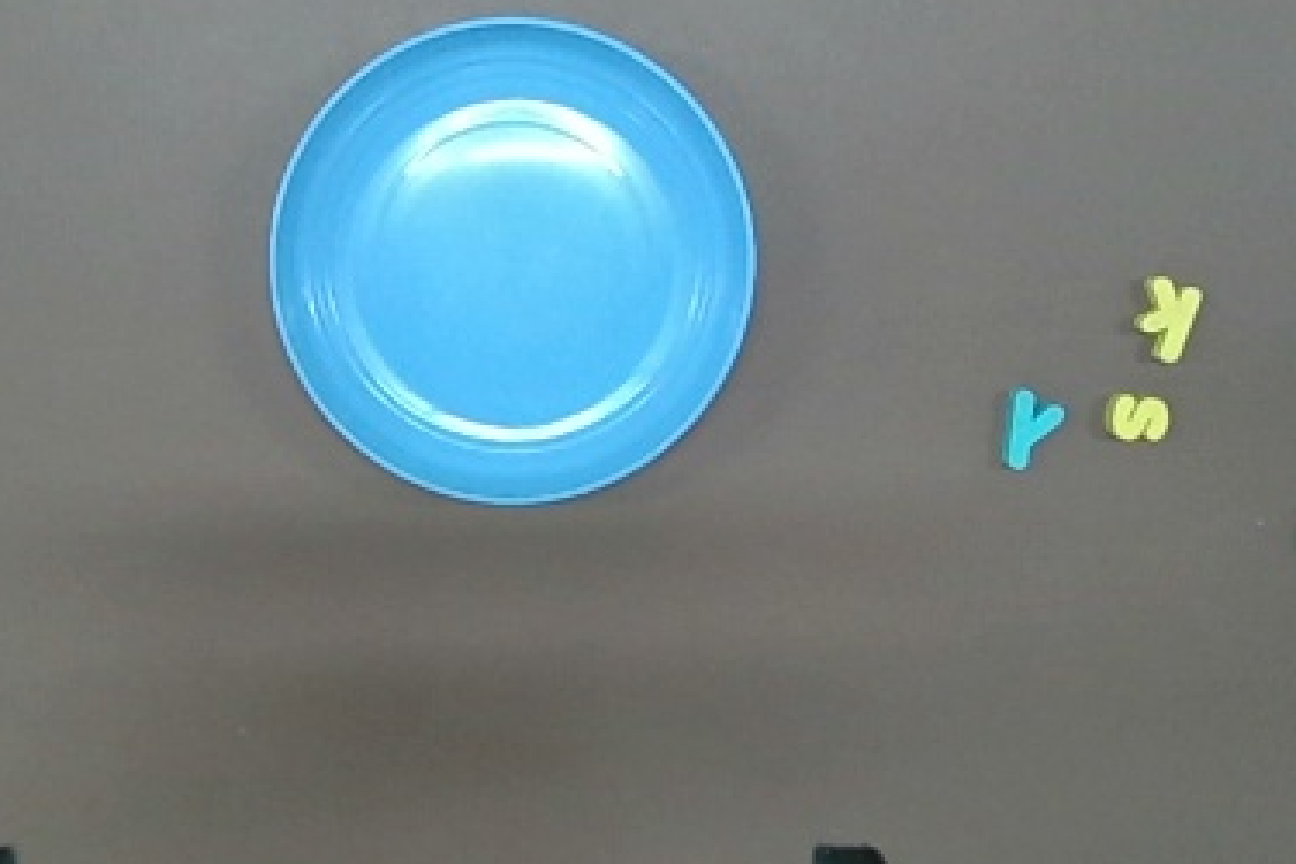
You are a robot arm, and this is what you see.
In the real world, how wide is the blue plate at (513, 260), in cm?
I'd put it at 20.0 centimeters.
